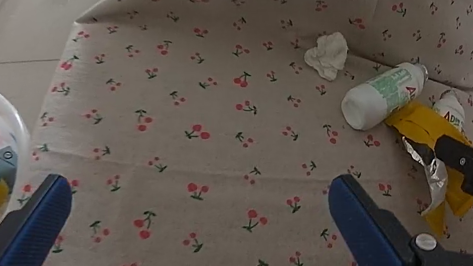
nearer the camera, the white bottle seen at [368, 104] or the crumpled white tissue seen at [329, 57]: the white bottle
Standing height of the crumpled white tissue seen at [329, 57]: 32 millimeters
